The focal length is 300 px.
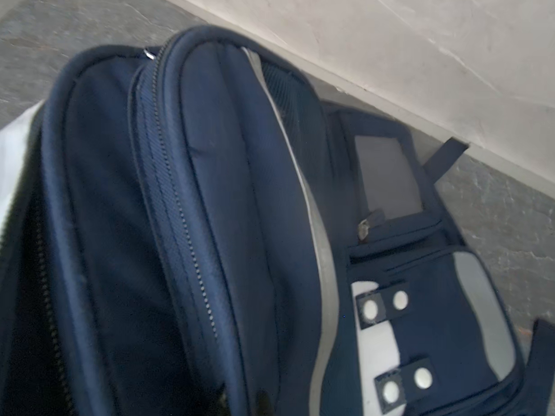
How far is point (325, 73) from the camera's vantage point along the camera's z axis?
458mm

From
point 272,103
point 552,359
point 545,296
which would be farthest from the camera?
point 545,296

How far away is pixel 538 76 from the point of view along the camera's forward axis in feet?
1.189

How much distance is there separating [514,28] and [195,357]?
417 millimetres

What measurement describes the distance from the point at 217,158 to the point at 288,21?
42.9 centimetres

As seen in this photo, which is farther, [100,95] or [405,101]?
[405,101]

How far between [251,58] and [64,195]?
105 mm

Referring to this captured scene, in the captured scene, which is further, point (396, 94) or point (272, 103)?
point (396, 94)

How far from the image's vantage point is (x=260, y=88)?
0.459 ft

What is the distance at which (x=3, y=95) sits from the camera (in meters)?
0.402

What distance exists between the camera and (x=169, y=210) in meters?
0.088

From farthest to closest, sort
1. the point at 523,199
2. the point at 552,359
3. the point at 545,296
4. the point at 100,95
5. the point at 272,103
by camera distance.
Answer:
the point at 523,199 → the point at 545,296 → the point at 552,359 → the point at 272,103 → the point at 100,95

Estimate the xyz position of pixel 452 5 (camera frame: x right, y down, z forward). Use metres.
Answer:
(0.177, -0.195, 0.353)

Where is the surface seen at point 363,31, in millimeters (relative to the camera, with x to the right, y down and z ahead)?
(105, -208, 416)

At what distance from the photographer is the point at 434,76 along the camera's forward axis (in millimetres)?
412

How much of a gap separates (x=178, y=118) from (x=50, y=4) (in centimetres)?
58.5

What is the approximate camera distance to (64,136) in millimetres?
84

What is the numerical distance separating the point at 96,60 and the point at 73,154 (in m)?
0.038

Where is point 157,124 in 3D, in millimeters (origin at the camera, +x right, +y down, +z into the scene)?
(-38, -24, 92)

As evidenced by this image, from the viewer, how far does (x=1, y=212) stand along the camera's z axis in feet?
0.235

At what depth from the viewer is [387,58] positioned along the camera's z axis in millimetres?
425

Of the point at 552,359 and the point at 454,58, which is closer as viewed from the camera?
the point at 552,359

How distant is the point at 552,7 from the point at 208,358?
1.349 ft
